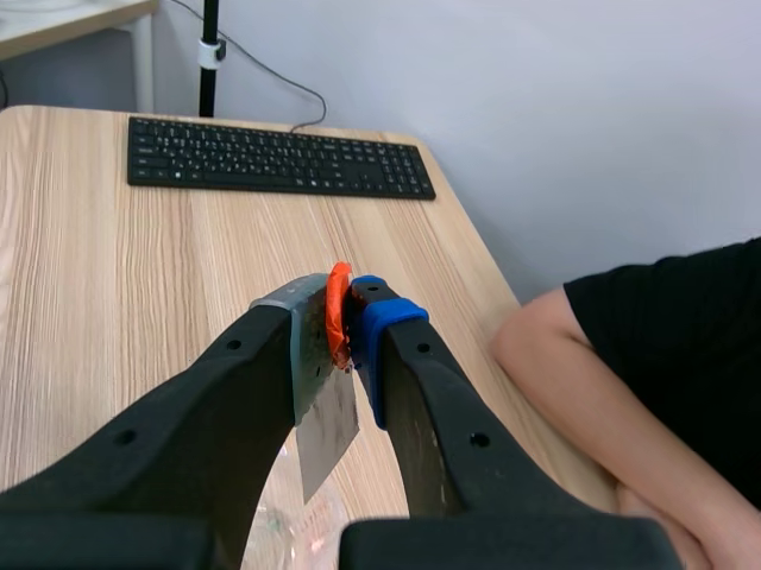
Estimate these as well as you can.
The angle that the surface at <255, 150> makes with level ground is 5 degrees.
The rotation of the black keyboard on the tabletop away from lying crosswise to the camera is 16 degrees.
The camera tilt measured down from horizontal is 48 degrees.
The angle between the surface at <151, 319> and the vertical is 90 degrees.
